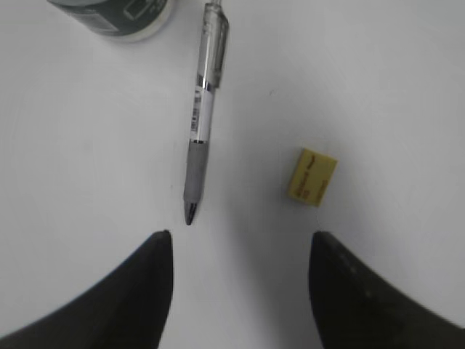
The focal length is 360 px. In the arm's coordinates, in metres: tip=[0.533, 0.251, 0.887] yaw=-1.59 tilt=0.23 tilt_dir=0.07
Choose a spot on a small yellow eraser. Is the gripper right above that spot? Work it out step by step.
Small yellow eraser: at (315, 167)
Spot straight below the gripper: (240, 185)
Offset right in the picture ≈ 0.046 m
Offset up in the picture ≈ 0.014 m
Picture right, in the arm's axes = (cos(yaw), sin(yaw)) = (cos(-1.59), sin(-1.59)) = (-0.019, -1.000)
Picture up, in the arm's axes = (-sin(yaw), cos(yaw)) = (1.000, -0.019)
Move = offset right × picture right + offset up × picture up = 0.046 × (-0.019, -1.000) + 0.014 × (1.000, -0.019) = (0.013, -0.046) m
Goal = tip + move = (0.533, 0.251) + (0.013, -0.046) = (0.546, 0.205) m
Length of the move = √(0.013² + (-0.046)²) = 0.048 m
Lined up (within 0.02 m)? 0.048 ≥ 0.02, so no
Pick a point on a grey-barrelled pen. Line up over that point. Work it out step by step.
Grey-barrelled pen: at (215, 30)
Spot straight below the gripper: (240, 185)
Offset right in the picture ≈ -0.016 m
Offset up in the picture ≈ 0.094 m
Picture right, in the arm's axes = (cos(yaw), sin(yaw)) = (cos(-1.59), sin(-1.59)) = (-0.019, -1.000)
Picture up, in the arm's axes = (-sin(yaw), cos(yaw)) = (1.000, -0.019)
Move = offset right × picture right + offset up × picture up = -0.016 × (-0.019, -1.000) + 0.094 × (1.000, -0.019) = (0.094, 0.014) m
Goal = tip + move = (0.533, 0.251) + (0.094, 0.014) = (0.627, 0.265) m
Length of the move = √(0.094² + 0.014²) = 0.095 m
Lined up already (within 0.02 m)? 0.095 ≥ 0.02, so no
